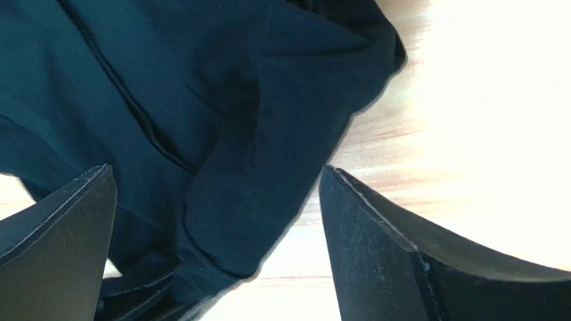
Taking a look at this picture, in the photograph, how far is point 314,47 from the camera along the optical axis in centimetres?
20.7

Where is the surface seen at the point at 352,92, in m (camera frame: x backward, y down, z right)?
(-0.216, -0.031, 0.029)

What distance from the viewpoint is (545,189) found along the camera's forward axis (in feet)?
0.798

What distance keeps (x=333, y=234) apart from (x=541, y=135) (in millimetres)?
147

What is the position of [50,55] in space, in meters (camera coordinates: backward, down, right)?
(-0.278, -0.066, -0.149)

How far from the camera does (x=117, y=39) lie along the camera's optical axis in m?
0.261

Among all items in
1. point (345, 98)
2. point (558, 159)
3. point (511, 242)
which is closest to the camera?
point (345, 98)

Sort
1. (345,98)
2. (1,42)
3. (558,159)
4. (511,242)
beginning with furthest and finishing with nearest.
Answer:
1. (1,42)
2. (511,242)
3. (558,159)
4. (345,98)

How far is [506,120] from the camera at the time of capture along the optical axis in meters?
0.235

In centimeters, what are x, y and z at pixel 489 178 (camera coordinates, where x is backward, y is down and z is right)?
(-24.7, 0.8, 9.8)

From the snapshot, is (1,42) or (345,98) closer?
(345,98)

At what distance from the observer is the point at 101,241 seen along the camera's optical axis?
0.130 m

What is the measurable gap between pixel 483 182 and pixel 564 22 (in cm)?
8.1

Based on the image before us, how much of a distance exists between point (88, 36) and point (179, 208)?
4.61 inches

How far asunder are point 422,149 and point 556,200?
64 mm

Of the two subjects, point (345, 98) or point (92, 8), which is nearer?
point (345, 98)

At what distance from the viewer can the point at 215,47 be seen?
249 mm

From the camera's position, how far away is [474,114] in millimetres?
237

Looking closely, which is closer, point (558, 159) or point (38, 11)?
point (558, 159)

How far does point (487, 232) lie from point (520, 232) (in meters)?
0.014

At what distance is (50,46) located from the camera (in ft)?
0.904

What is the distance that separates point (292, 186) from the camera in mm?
233

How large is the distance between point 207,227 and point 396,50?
0.419 feet
